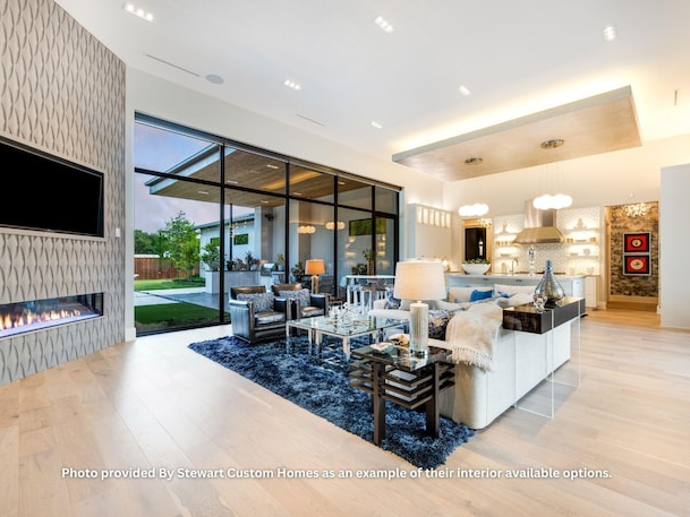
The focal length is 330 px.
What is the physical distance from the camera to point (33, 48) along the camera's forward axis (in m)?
3.54

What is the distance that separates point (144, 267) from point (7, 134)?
97.6 inches

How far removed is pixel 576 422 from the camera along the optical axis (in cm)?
250

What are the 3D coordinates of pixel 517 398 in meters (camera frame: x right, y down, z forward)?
(1.47, 1.20, 2.81)

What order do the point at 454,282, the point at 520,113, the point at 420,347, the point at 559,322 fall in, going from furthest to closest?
the point at 454,282 → the point at 520,113 → the point at 559,322 → the point at 420,347

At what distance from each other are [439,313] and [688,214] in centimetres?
628

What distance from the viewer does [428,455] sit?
6.61 feet

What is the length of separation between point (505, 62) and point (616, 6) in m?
1.28

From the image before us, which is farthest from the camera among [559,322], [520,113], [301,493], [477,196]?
[477,196]

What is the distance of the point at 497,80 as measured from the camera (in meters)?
5.13

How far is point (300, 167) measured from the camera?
24.3 feet

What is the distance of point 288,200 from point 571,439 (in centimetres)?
613

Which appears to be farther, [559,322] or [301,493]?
[559,322]

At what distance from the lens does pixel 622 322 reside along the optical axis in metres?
6.42

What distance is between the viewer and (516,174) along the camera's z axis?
9.75 meters

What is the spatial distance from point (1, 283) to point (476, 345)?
4.43 m

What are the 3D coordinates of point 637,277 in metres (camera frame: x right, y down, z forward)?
(8.60, 0.56, 9.67)

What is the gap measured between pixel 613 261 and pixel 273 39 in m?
11.3

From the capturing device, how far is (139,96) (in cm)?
501

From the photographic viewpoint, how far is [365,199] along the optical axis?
362 inches

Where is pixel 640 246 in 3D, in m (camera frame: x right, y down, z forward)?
(8.60, -0.37, 9.56)

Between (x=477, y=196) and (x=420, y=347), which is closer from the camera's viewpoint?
(x=420, y=347)

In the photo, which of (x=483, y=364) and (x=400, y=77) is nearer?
(x=483, y=364)
